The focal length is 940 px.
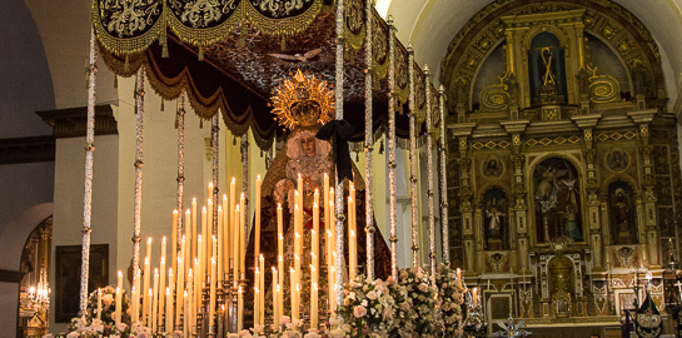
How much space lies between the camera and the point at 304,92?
9621 millimetres

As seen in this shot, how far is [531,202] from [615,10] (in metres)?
5.36

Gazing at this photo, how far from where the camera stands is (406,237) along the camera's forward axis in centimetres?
2096

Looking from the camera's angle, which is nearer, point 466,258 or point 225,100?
point 225,100

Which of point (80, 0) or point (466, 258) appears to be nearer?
point (80, 0)

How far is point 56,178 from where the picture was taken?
11.8 meters

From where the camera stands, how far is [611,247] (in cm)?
2384

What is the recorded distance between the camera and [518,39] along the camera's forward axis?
25.3m

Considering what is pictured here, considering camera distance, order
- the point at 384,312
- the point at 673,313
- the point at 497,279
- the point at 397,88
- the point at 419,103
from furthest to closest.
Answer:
the point at 497,279 → the point at 673,313 → the point at 419,103 → the point at 397,88 → the point at 384,312

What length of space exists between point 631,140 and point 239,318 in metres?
18.5

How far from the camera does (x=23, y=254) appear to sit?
1546 centimetres

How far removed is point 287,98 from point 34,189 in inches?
262

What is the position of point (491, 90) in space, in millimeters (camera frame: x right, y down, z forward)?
(3982, -2081, 25504)

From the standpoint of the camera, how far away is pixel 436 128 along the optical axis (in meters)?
12.7

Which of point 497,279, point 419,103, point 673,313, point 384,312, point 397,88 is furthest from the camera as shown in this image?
point 497,279

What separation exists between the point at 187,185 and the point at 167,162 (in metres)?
0.43

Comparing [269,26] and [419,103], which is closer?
[269,26]

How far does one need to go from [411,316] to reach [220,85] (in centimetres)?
374

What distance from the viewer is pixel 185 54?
8.91 metres

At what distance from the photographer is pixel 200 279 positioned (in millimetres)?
7740

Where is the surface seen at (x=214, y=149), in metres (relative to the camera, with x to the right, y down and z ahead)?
(-1.24, -0.19, 9.18)

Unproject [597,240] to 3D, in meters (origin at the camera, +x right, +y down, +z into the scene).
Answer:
(6.34, 1.79, 23.81)

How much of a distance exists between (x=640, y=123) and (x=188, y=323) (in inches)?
757
